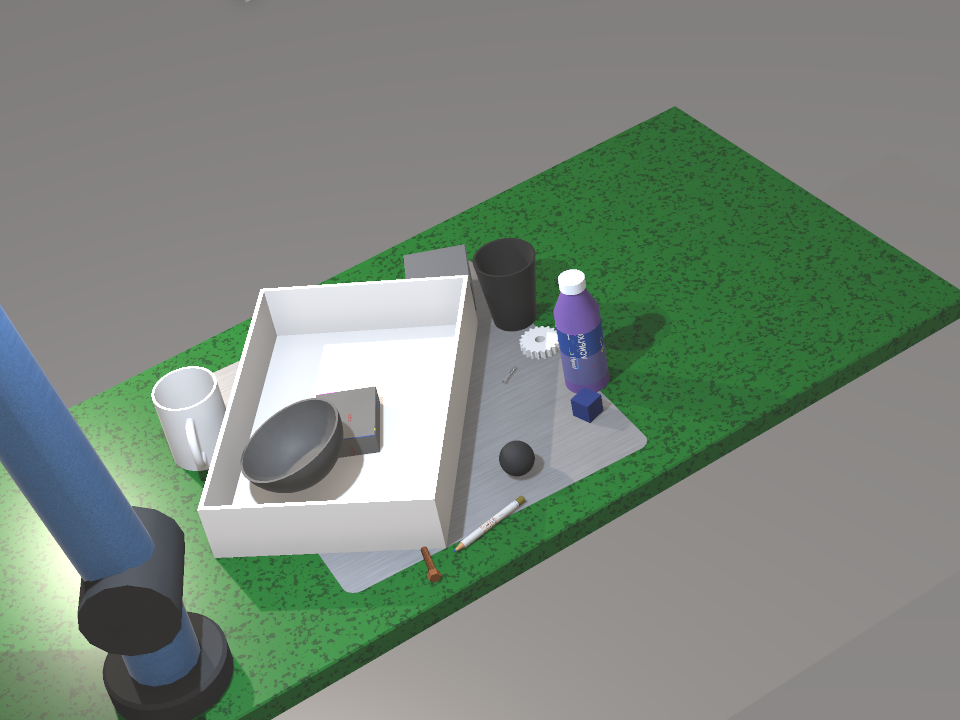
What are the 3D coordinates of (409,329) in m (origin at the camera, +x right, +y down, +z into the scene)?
(-0.087, -0.038, 2.263)

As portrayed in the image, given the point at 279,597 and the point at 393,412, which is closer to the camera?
the point at 279,597

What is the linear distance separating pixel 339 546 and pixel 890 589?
112.1 cm

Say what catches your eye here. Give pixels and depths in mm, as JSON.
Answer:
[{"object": "mug", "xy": [190, 415], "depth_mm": 2075}, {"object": "gear", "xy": [539, 342], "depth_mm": 2193}]

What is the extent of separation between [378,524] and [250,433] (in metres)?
0.273

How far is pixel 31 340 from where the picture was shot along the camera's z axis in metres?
3.601

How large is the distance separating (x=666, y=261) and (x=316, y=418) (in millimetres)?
506

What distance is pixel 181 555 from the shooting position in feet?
5.928

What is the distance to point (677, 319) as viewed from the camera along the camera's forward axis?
2.203 metres

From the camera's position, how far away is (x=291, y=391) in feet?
7.244

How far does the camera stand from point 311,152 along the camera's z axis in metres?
3.959

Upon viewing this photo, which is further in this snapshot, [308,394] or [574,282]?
[308,394]

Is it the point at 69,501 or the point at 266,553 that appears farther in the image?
the point at 266,553

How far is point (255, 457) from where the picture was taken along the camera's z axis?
207.1 centimetres

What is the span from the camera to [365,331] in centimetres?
227.4

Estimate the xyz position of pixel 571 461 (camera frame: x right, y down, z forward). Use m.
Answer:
(0.102, 0.113, 2.044)

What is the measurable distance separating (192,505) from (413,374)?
1.014 feet

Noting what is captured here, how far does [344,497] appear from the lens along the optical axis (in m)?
2.053
